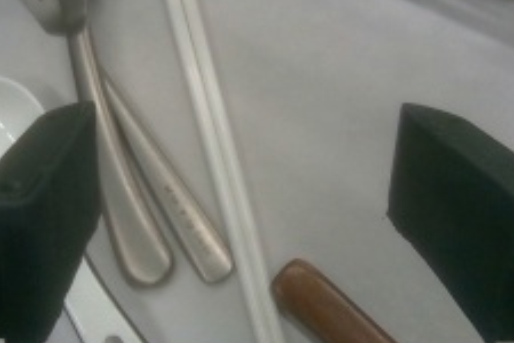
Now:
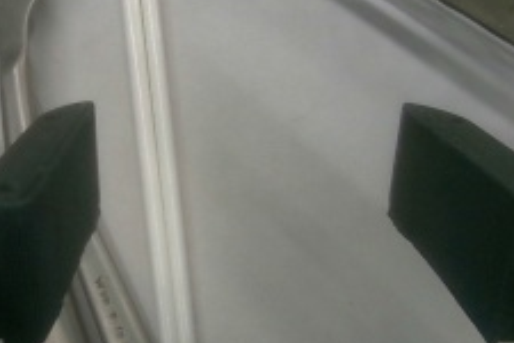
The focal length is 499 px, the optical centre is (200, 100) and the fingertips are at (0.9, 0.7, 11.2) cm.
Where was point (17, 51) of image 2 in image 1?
[81, 21]
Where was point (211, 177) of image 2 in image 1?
[253, 104]
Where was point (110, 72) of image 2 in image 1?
[158, 37]
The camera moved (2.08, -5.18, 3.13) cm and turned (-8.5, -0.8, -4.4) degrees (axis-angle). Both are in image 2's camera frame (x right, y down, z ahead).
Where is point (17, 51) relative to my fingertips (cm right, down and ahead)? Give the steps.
In image 1: (81, 21)
Lens distortion: small
Corrected for the turn = (81, 21) rotated by (8.5, 0.8, 4.4) degrees = (94, -66)
Parallax in y = -66 - 51 = -117 px
Pixels from centre = -66 - 100 = -166 px
Depth = (focal length × move down - pixels from centre × move ahead) / parallax = (499 × (-5.18) - (-166) × 3.13) / (-117) = (-2584.82 - (-519.58)) / (-117) = -2065.24 / (-117) = 17.7 cm
Right of the camera = (x - centre x) × depth / focal length = (17 - 200) × 17.7 / 499 = -6.5 cm
Down from the camera = (y - centre y) × depth / focal length = (51 - 100) × 17.7 / 499 = -1.7 cm
Offset = (right, down, depth) - fingertips = (-6.5, -1.7, 17.7) - (0.9, 0.7, 11.2) = (-7.4, -2.4, 6.5) cm
Between the fingers? no
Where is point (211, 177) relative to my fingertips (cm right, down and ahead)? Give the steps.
In image 1: (253, 104)
Lens distortion: small
Corrected for the turn = (253, 104) rotated by (8.5, 0.8, 4.4) degrees = (263, 34)
Parallax in y = 34 - 177 = -143 px
Pixels from centre = 34 - 100 = -66 px
Depth = (focal length × move down - pixels from centre × move ahead) / parallax = (499 × (-5.18) - (-66) × 3.13) / (-143) = (-2584.82 - (-206.58)) / (-143) = -2378.24 / (-143) = 16.6 cm
Right of the camera = (x - centre x) × depth / focal length = (211 - 200) × 16.6 / 499 = 0.4 cm
Down from the camera = (y - centre y) × depth / focal length = (177 - 100) × 16.6 / 499 = 2.6 cm
Offset = (right, down, depth) - fingertips = (0.4, 2.6, 16.6) - (0.9, 0.7, 11.2) = (-0.5, 1.9, 5.4) cm
Between the fingers? no
